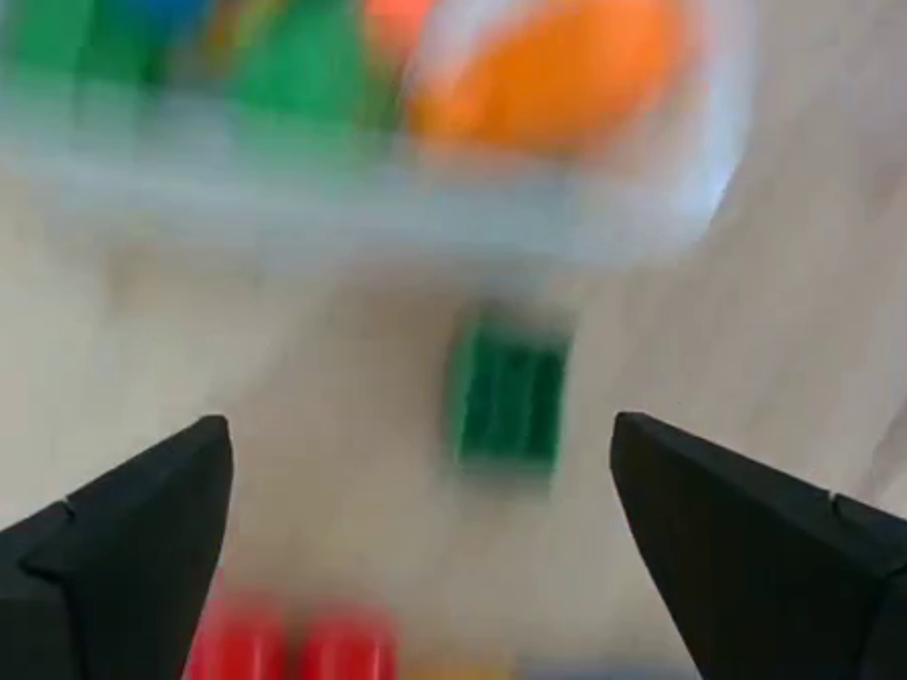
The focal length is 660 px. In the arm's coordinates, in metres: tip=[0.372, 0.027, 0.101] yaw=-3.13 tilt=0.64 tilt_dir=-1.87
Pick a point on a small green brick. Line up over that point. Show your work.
Small green brick: pixel (508, 362)
Where the gripper would land: (321, 461)
Error right in the image ≈ 0.052 m
Error up in the image ≈ 0.028 m
Image right, in the arm's axes = (cos(yaw), sin(yaw)) = (cos(-3.13), sin(-3.13)) = (-1.000, -0.012)
Image up, in the arm's axes = (-sin(yaw), cos(yaw)) = (0.012, -1.000)
Move = error right × image right + error up × image up = 0.052 × (-1.000, -0.012) + 0.028 × (0.012, -1.000) = (-0.052, -0.029) m
Target = tip + move = (0.372, 0.027) + (-0.052, -0.029) = (0.320, -0.002) m
Distance to move = √((-0.052)² + (-0.029)²) = 0.060 m
Lined up already (within 0.02 m)? 0.060 ≥ 0.02, so no
